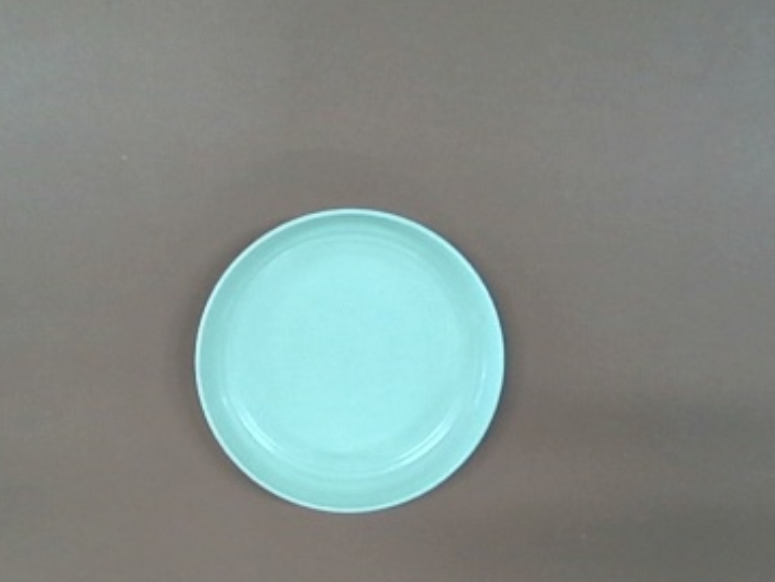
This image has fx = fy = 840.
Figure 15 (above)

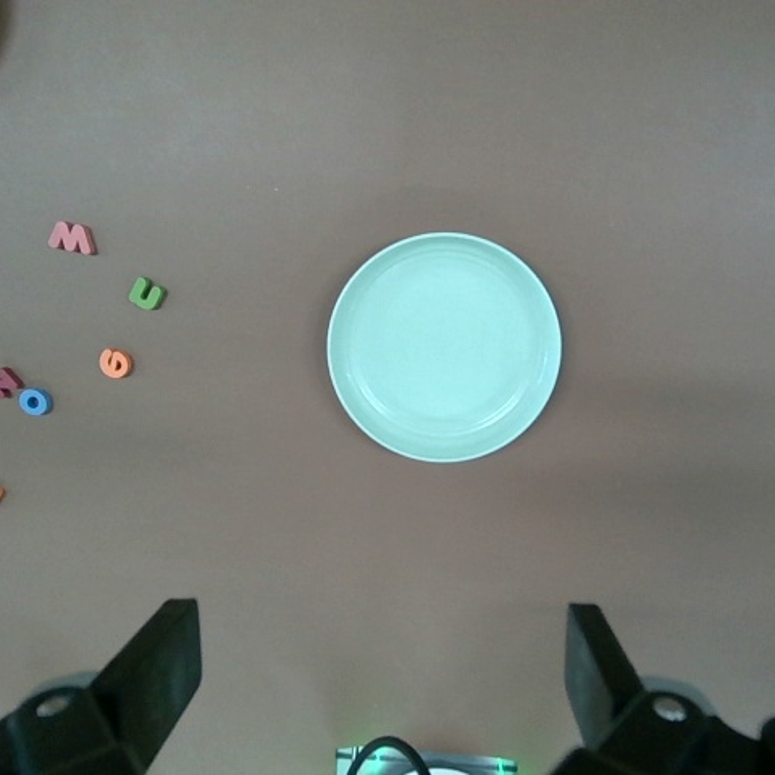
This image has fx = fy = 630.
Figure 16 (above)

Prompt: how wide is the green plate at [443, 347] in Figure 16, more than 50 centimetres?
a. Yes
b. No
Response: b.

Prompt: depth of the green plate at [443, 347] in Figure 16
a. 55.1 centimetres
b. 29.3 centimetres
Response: a.

